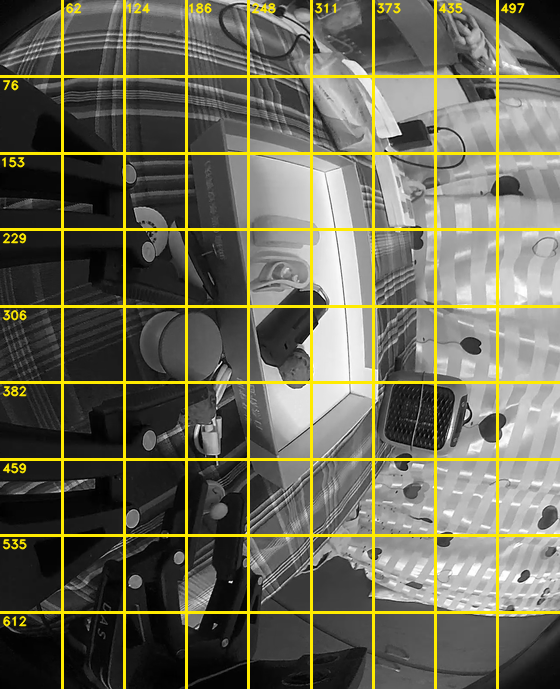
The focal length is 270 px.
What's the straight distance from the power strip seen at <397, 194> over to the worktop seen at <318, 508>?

446 millimetres

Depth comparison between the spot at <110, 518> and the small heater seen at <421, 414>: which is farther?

The small heater seen at <421, 414>

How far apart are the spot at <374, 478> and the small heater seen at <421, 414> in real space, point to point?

190 millimetres

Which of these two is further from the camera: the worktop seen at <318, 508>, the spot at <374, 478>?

The spot at <374, 478>

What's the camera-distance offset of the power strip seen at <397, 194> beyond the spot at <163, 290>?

221 millimetres

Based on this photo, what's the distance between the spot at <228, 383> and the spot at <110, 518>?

122 millimetres

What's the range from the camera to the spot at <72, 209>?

91 millimetres

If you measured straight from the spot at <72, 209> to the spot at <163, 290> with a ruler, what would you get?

77 millimetres

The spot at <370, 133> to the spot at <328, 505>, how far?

461 millimetres

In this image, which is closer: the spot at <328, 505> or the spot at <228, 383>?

The spot at <228, 383>

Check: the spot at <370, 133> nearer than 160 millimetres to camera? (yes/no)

No

